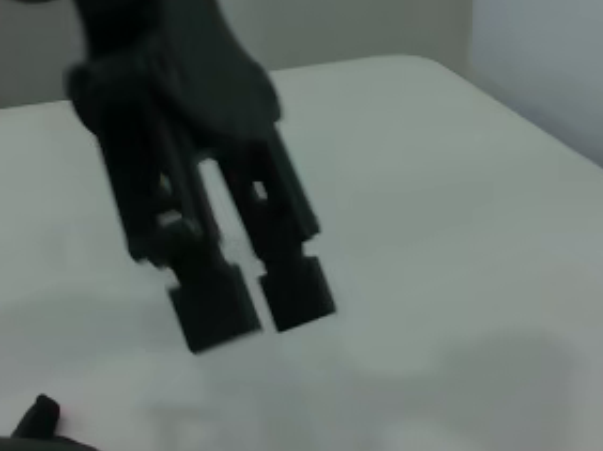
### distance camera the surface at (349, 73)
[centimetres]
83.8 centimetres

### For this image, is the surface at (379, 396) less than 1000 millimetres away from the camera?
Yes

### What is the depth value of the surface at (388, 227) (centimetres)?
65.9 centimetres

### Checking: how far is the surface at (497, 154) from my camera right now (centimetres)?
73.6 centimetres

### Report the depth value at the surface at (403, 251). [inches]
25.2 inches

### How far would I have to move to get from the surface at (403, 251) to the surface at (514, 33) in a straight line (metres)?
0.262 metres

